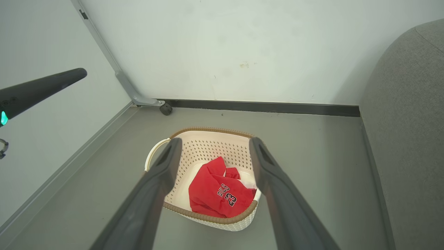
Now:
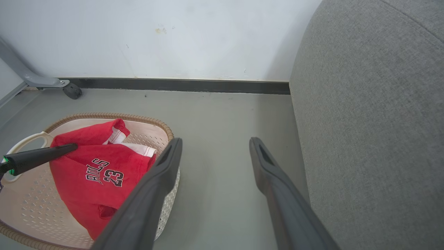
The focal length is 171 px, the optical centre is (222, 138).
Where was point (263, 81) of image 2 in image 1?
[330, 104]
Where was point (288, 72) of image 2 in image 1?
[356, 97]
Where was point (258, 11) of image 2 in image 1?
[331, 50]
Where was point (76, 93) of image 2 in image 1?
[168, 111]
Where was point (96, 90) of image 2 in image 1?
[182, 109]
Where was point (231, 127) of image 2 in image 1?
[300, 143]
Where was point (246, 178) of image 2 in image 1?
[318, 188]
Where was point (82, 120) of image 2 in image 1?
[192, 132]
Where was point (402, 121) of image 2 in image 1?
out of view
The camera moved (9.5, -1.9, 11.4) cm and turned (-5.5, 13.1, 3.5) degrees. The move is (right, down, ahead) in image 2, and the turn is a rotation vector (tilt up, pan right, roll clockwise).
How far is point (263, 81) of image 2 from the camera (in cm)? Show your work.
In image 1: (330, 104)
Lens distortion: small
With the camera's turn undone = (330, 104) rotated by (5.5, -13.1, -3.5) degrees = (281, 86)
Parallax in x = 281 - 263 = 18 px
Pixels from centre = 281 - 222 = 59 px
Depth = (focal length * move right - pixels from centre * move ahead) / parallax = (171 * 9.5 - 59 * 11.4) / 18 = (1624.5 - 672.6) / 18 = 951.9 / 18 = 52.9 cm
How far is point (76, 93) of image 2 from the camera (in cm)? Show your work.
In image 1: (168, 111)
Lens distortion: too large to triangulate
Depth by eye ≈ 62.0 cm
